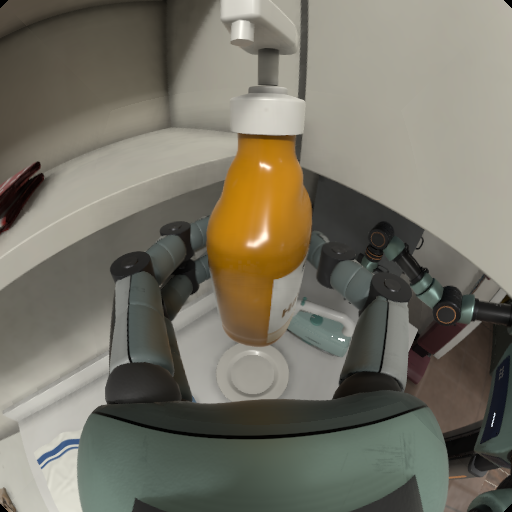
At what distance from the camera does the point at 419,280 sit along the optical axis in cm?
49.2

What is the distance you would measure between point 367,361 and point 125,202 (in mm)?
137

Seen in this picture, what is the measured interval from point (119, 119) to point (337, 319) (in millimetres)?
686

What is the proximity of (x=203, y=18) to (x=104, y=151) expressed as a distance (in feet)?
0.773

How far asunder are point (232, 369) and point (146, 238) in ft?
1.412

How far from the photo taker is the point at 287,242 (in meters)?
0.080

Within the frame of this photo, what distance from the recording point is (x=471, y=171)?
65 mm

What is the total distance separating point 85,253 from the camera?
1.156 feet

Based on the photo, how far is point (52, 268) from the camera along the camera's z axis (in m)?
0.303

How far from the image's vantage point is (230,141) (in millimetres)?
187

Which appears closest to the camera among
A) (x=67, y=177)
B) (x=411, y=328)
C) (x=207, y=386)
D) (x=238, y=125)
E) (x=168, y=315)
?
(x=238, y=125)

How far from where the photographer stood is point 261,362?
23.02 inches

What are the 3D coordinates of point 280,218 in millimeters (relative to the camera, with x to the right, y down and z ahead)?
(9, -14, 79)

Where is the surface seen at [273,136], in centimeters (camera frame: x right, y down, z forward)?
(0.7, -4.5, 7.2)

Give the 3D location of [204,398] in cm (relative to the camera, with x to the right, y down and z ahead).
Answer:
(-14.4, 39.8, 49.7)

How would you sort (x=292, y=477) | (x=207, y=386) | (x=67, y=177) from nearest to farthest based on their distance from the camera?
1. (x=292, y=477)
2. (x=67, y=177)
3. (x=207, y=386)

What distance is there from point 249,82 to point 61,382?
2.778 feet

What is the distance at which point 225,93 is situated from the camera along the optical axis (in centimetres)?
20.6

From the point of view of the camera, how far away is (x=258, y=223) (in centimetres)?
7.8

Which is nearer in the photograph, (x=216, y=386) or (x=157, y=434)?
(x=157, y=434)

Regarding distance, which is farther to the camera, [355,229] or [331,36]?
[355,229]

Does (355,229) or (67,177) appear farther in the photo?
(355,229)

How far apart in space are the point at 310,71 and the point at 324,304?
2.438 feet
